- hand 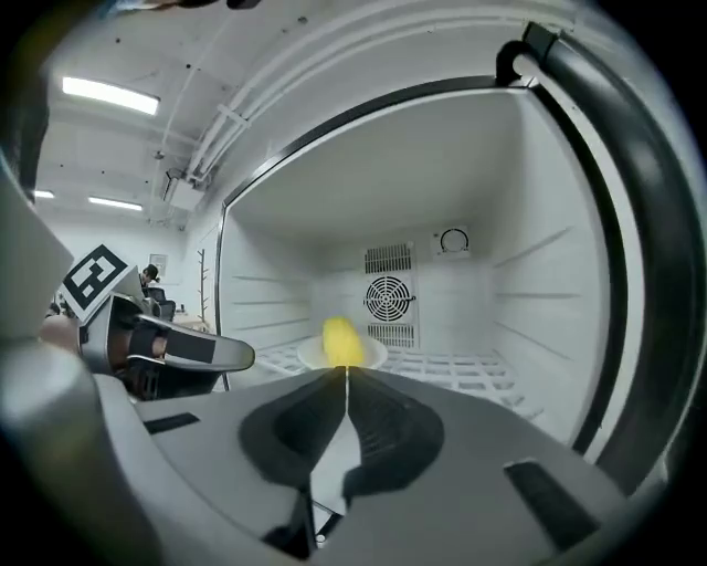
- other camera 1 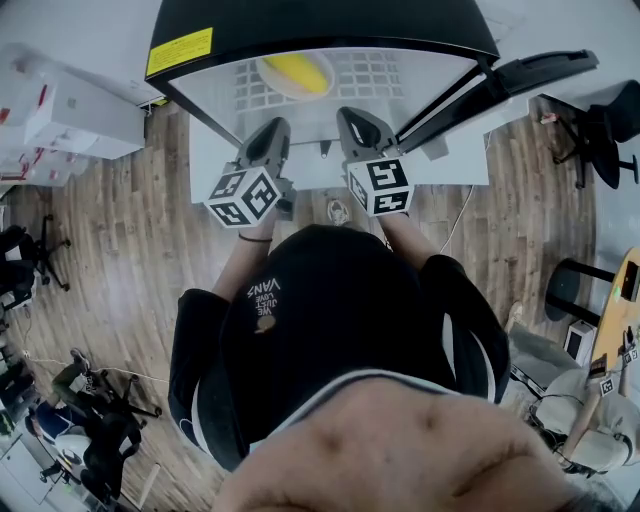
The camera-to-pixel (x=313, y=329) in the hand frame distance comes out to 36.5 centimeters.
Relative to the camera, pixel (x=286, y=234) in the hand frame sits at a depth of 30.8 centimeters.
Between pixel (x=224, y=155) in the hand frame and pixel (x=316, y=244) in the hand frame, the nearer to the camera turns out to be pixel (x=316, y=244) in the hand frame.
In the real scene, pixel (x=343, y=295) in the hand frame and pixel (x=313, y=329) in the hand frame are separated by 10.7 centimeters, point to point.
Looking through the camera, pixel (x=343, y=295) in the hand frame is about 34.2 centimeters away.
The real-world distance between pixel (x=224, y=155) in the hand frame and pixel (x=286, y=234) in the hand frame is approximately 318.1 centimeters.
